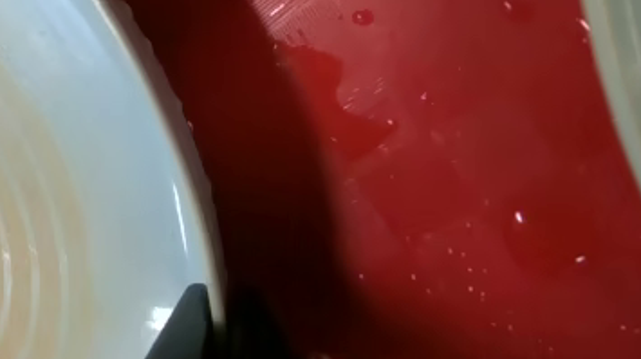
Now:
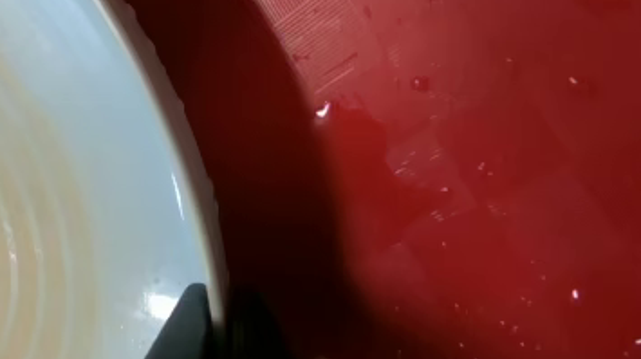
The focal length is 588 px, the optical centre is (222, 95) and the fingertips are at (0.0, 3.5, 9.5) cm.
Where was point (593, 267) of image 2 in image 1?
[534, 190]
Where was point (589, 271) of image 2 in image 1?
[530, 193]
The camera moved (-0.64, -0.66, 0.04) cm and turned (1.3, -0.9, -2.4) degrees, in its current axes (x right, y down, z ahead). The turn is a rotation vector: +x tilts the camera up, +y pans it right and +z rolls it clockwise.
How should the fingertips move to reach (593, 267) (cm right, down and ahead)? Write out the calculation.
Same point in image 1: (534, 190)
Lens distortion: small
Corrected for the turn = (534, 190) rotated by (-1.3, 0.9, 2.4) degrees = (543, 218)
Parallax in x = 543 - 593 = -50 px
Pixels from centre = 543 - 222 = 321 px
Depth = (focal length · move right - pixels from centre · move ahead) / parallax = (588 · (-0.64) - 321 · 0.04) / (-50) = (-376.32 - 12.84) / (-50) = -389.16 / (-50) = 7.8 cm
Right of the camera = (x - centre x) · depth / focal length = (593 - 222) · 7.8 / 588 = 4.9 cm
Down from the camera = (y - centre y) · depth / focal length = (267 - 95) · 7.8 / 588 = 2.3 cm
Offset = (right, down, depth) - fingertips = (4.9, 2.3, 7.8) - (0.0, 3.5, 9.5) = (4.9, -1.2, -1.7) cm
Between the fingers? maybe
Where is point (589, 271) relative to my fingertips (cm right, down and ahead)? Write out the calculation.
Same point in image 1: (530, 193)
Lens distortion: small
Corrected for the turn = (530, 193) rotated by (-1.3, 0.9, 2.4) degrees = (539, 221)
Parallax in x = 539 - 589 = -50 px
Pixels from centre = 539 - 222 = 317 px
Depth = (focal length · move right - pixels from centre · move ahead) / parallax = (588 · (-0.64) - 317 · 0.04) / (-50) = (-376.32 - 12.68) / (-50) = -389 / (-50) = 7.8 cm
Right of the camera = (x - centre x) · depth / focal length = (589 - 222) · 7.8 / 588 = 4.9 cm
Down from the camera = (y - centre y) · depth / focal length = (271 - 95) · 7.8 / 588 = 2.3 cm
Offset = (right, down, depth) - fingertips = (4.9, 2.3, 7.8) - (0.0, 3.5, 9.5) = (4.9, -1.2, -1.7) cm
Between the fingers? maybe
